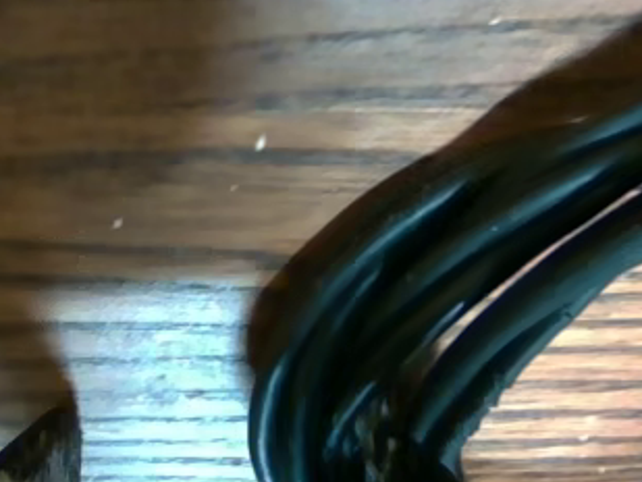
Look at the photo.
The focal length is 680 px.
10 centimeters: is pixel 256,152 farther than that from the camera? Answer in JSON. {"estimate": false}
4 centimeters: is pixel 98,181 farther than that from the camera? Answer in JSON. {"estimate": true}
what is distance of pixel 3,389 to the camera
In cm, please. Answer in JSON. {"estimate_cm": 9}
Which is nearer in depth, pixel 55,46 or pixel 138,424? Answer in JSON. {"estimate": "pixel 55,46"}
